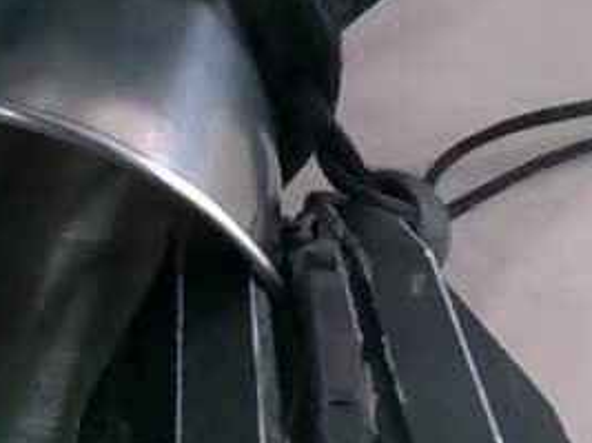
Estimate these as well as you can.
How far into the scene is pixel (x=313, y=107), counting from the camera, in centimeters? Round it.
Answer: 10
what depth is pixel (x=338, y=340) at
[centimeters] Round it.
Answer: 7
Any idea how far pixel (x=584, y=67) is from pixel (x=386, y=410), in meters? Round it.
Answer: 0.11
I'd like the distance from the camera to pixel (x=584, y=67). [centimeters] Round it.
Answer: 16
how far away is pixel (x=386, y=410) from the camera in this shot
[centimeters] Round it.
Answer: 7
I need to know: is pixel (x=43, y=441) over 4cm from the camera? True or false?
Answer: True.
